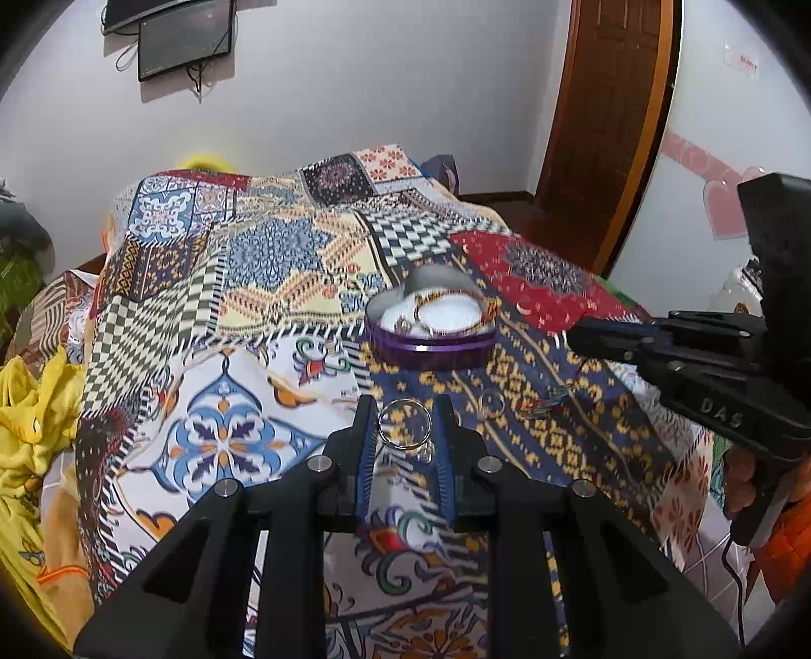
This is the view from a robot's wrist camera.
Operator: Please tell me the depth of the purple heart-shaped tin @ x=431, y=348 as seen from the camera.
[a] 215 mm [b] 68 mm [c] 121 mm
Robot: a
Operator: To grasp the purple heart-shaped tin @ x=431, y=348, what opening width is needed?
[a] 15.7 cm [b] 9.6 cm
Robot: b
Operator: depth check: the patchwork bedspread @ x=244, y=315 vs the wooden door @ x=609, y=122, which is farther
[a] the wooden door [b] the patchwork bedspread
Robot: a
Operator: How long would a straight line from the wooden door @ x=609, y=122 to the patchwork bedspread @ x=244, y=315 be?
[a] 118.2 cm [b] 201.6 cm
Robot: b
